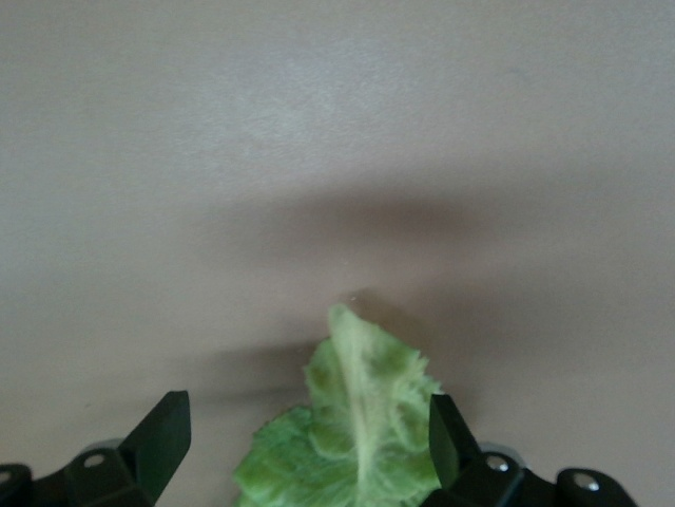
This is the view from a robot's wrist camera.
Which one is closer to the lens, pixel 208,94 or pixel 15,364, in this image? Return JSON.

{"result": "pixel 208,94"}

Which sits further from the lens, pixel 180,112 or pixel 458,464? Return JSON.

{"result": "pixel 180,112"}

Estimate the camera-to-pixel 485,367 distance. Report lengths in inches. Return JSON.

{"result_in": 7.4}

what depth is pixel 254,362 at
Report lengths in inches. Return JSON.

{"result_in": 7.7}

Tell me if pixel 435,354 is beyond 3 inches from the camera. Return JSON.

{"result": true}

